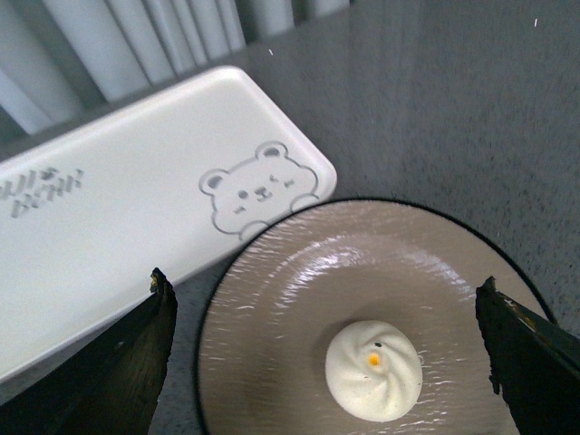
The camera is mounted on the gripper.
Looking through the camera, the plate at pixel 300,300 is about 26cm away.
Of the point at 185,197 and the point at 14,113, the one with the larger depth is the point at 14,113.
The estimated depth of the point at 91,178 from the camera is 41cm.
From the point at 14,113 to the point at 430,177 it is 51cm.
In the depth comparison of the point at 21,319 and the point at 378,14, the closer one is the point at 21,319.
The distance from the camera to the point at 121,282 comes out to 32cm.
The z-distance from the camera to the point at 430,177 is 34cm.
